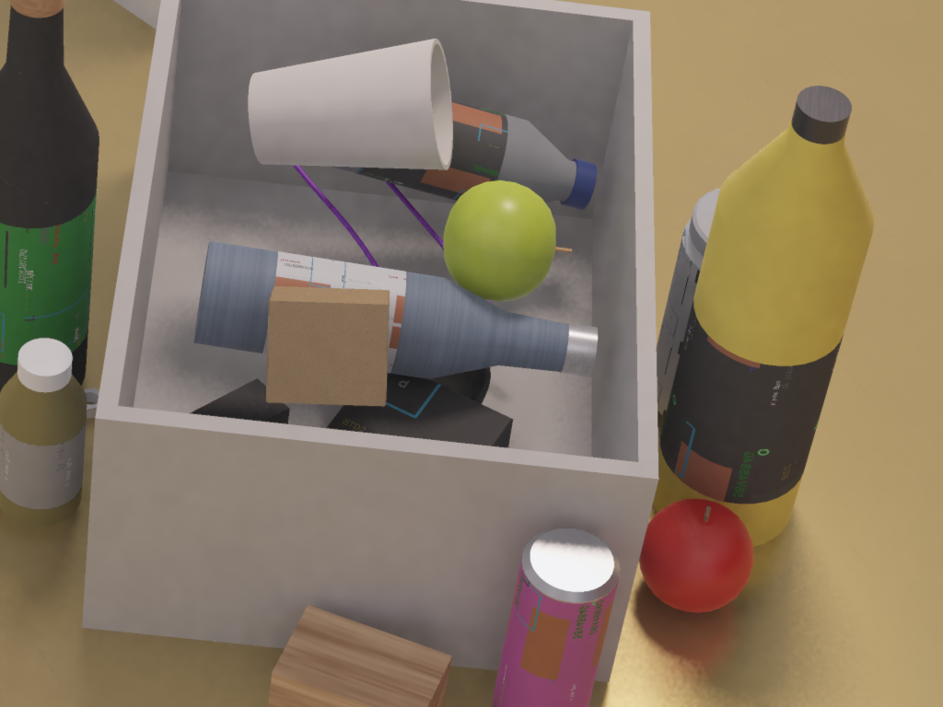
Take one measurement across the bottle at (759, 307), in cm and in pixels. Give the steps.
Real size ~ 8.7 cm
Opposite edges: (695, 289), (844, 331)
Size in pixels = sqrt((844 - 695)**2 + (331 - 289)**2) = 155 px
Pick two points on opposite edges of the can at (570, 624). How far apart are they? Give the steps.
Real size ~ 5.2 cm
Opposite edges: (510, 612), (605, 632)
Size in pixels = sqrt((605 - 510)**2 + (632 - 612)**2) = 97 px
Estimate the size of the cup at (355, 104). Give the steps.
Real size ~ 12.7 cm
Opposite edges: (249, 104), (451, 104)
Size in pixels = 451 - 249 = 202 px
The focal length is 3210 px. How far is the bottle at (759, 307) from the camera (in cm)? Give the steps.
Distance from the camera = focal length * real size / size in pixels = 3210 * 8.7 / 155 = 180.2 cm
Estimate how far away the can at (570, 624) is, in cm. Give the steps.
Distance from the camera = focal length * real size / size in pixels = 3210 * 5.2 / 97 = 172.1 cm
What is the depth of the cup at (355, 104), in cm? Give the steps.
Distance from the camera = focal length * real size / size in pixels = 3210 * 12.7 / 202 = 201.8 cm
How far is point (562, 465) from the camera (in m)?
1.71
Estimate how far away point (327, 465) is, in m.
1.71
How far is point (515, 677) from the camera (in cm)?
175.0
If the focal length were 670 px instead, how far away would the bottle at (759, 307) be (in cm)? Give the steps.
Distance from the camera = focal length * real size / size in pixels = 670 * 8.7 / 155 = 37.6 cm
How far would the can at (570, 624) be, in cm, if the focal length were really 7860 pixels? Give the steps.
Distance from the camera = focal length * real size / size in pixels = 7860 * 5.2 / 97 = 421.4 cm
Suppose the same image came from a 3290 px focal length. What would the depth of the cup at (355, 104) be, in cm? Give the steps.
Distance from the camera = focal length * real size / size in pixels = 3290 * 12.7 / 202 = 206.8 cm
